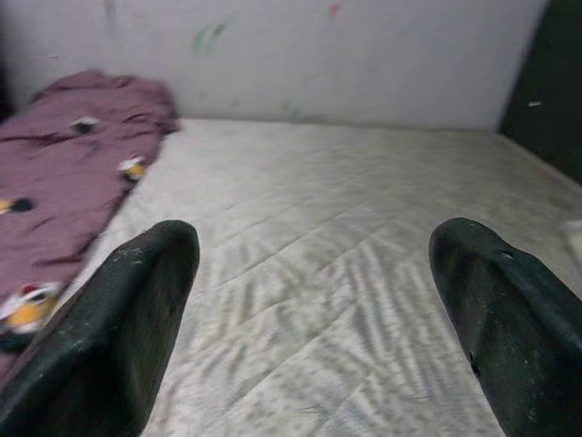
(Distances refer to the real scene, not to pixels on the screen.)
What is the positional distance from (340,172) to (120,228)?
56.8cm

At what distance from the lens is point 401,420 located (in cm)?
44.9

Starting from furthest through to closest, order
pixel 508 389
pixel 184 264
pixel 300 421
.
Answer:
pixel 300 421 → pixel 184 264 → pixel 508 389

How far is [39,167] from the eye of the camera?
0.878m

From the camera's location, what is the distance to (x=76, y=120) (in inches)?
40.77

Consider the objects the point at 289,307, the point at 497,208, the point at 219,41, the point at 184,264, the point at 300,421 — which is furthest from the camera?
the point at 219,41

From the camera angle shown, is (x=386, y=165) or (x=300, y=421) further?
(x=386, y=165)

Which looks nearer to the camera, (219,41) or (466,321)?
(466,321)

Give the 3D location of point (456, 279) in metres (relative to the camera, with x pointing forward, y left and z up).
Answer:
(0.090, -0.040, -0.015)

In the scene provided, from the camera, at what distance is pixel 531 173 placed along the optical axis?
1108 millimetres

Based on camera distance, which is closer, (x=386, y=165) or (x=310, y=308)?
(x=310, y=308)

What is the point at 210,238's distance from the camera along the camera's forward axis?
2.397 feet

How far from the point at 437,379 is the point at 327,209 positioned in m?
0.437

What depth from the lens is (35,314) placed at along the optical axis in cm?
53.3

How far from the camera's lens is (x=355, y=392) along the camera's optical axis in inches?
18.72

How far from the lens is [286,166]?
1026mm

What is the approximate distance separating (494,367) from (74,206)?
85.1cm

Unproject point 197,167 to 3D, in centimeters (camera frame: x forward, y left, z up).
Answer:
(97.8, 25.4, 13.0)

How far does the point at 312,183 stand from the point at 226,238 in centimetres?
30.8

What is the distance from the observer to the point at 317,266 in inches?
26.90

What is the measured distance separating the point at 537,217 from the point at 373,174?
0.412m

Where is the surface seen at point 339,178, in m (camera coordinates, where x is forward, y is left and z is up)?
(0.984, -0.120, 0.101)

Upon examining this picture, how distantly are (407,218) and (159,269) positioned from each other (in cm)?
82.3
